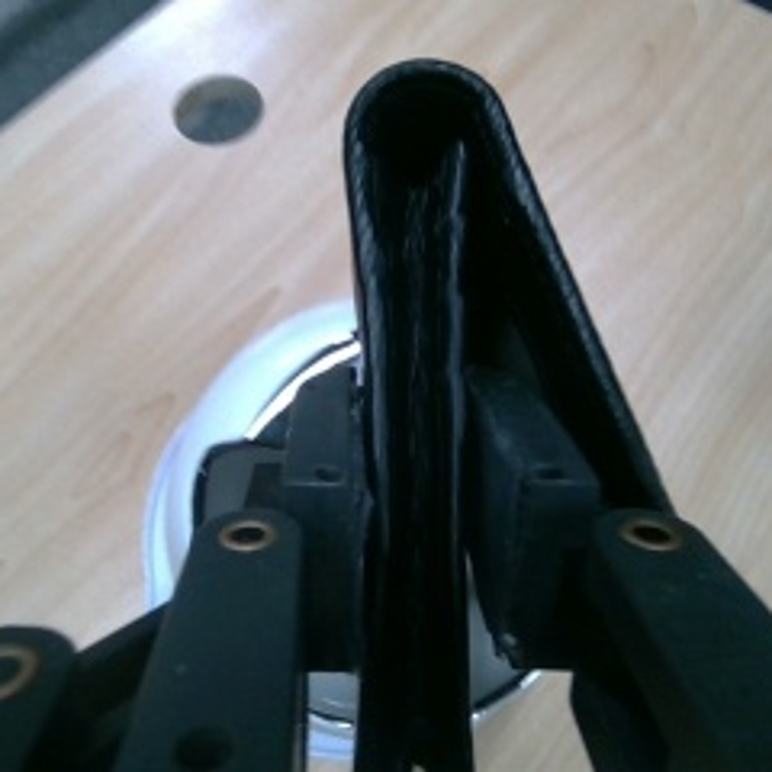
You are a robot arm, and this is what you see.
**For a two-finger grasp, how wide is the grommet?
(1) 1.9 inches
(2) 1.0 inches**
1

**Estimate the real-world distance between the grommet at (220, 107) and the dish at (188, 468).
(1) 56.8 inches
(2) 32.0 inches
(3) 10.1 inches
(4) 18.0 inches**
3

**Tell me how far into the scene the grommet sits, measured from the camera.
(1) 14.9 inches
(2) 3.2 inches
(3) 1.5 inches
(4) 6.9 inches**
1

